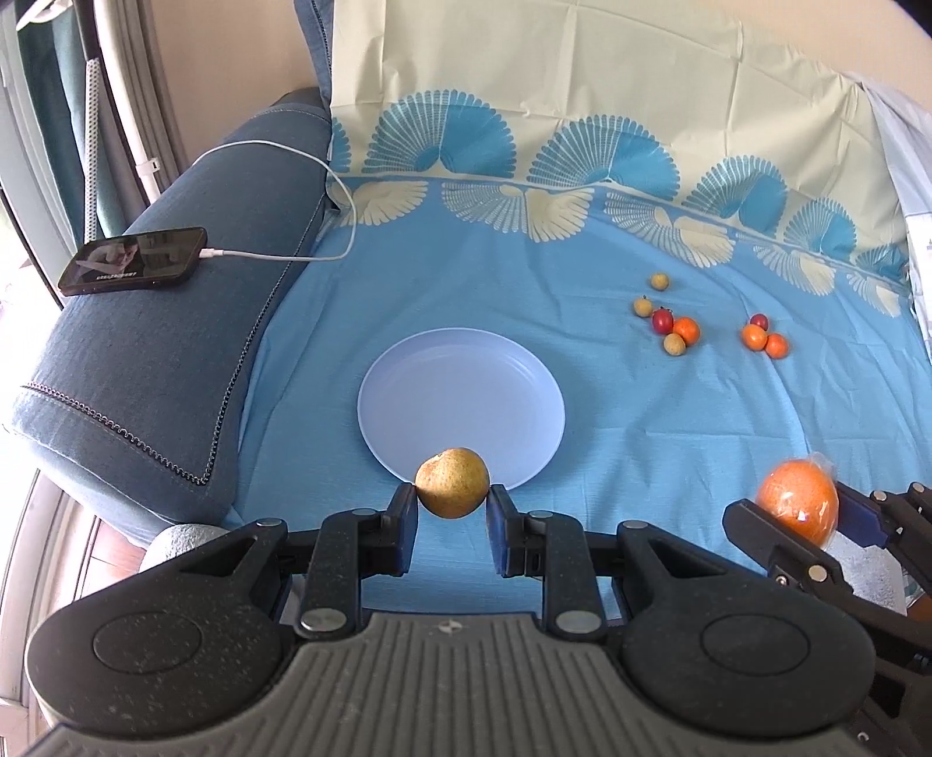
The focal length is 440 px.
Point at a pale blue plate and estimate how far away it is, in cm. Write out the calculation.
Location: (459, 390)
Edge pixels: (357, 399), (564, 413)
Apparent size = √((564 − 357)² + (413 − 399)²) = 207 px
Actual size ≈ 19.8 cm
Depth = focal length × actual size ÷ apparent size = 440 × 19.8 ÷ 207 = 42.1 cm
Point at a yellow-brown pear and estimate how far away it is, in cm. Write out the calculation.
Location: (451, 481)
Edge pixels: (436, 455), (471, 513)
Apparent size = √((471 − 436)² + (513 − 455)²) = 68 px
Actual size ≈ 2.1 cm
Depth = focal length × actual size ÷ apparent size = 440 × 2.1 ÷ 68 = 13.6 cm
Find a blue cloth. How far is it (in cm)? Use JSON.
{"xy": [641, 420], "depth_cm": 42.5}
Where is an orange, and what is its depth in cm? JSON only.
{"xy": [798, 503], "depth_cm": 11.3}
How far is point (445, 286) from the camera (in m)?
0.539
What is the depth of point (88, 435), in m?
0.226
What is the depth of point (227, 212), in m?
0.404
